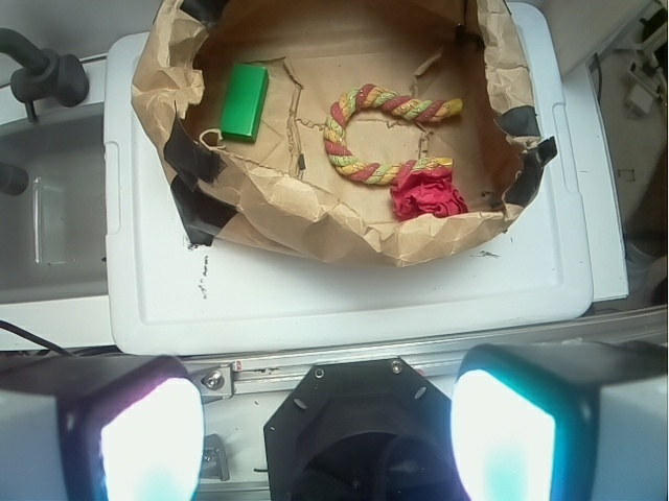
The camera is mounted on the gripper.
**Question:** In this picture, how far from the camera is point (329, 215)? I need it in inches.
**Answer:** Depth: 7.1 in.

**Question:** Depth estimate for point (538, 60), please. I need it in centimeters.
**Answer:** Maybe 28.9 cm.

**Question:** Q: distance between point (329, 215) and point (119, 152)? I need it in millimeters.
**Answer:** Close to 227 mm.

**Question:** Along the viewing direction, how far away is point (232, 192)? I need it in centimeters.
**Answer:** 19.6 cm or so.

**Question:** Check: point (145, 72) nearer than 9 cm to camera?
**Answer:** no

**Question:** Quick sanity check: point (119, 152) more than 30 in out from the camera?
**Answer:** no

